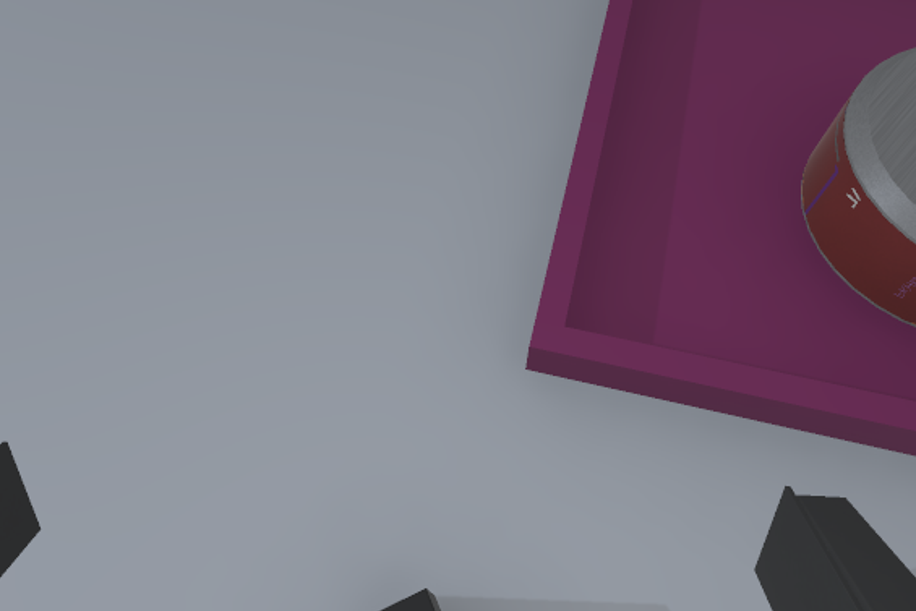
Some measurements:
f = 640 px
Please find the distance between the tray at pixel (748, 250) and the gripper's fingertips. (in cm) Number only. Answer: 14.9
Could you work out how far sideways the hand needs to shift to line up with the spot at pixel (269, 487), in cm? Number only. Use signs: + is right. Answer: -4.5
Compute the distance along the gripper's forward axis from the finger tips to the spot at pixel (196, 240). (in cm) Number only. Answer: 12.2
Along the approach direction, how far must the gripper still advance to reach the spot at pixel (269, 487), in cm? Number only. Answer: 6.0
